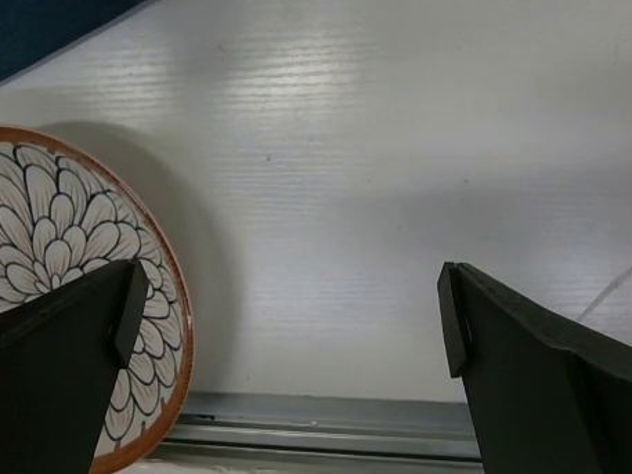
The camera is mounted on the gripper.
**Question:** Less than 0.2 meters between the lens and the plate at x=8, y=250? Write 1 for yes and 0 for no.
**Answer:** 0

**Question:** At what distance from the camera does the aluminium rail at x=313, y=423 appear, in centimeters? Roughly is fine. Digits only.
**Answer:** 32

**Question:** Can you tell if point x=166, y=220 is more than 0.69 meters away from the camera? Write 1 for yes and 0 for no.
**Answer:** 0

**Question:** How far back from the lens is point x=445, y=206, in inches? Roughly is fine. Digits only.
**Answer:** 11

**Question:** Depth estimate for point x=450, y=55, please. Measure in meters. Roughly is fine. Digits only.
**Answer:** 0.25

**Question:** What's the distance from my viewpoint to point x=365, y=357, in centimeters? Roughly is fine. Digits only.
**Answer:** 30

